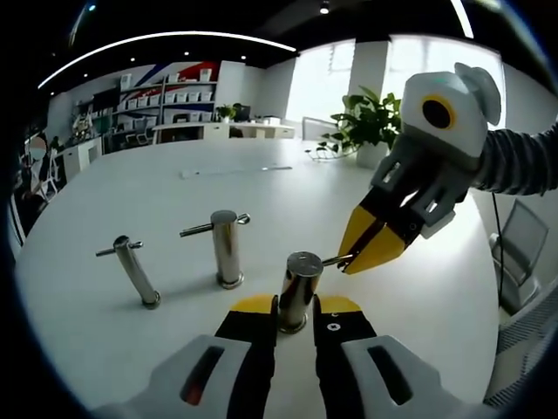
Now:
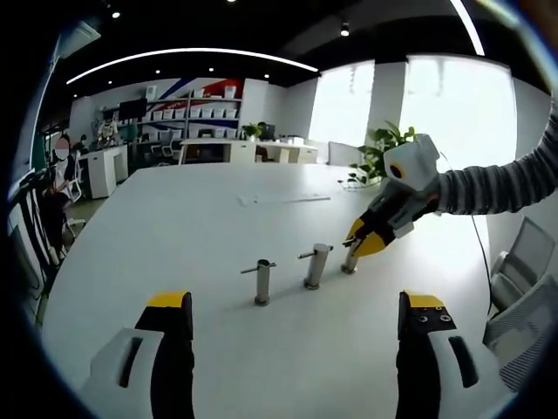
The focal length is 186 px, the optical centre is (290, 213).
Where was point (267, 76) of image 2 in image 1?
[243, 57]
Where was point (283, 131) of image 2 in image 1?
[259, 112]
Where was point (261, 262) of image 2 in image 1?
[120, 240]
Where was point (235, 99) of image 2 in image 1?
[211, 81]
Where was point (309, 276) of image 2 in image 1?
[220, 267]
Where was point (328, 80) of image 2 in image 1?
[306, 60]
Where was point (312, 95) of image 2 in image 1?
[290, 75]
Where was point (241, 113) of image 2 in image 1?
[217, 95]
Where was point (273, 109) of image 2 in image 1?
[250, 91]
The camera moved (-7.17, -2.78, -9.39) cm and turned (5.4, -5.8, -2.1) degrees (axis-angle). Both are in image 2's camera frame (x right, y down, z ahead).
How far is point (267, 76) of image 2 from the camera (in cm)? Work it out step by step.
In image 1: (243, 57)
Lens distortion: too large to triangulate
Depth: about 437.9 cm
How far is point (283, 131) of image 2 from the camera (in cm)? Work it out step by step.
In image 1: (259, 112)
Lens distortion: too large to triangulate
Depth: about 522.3 cm
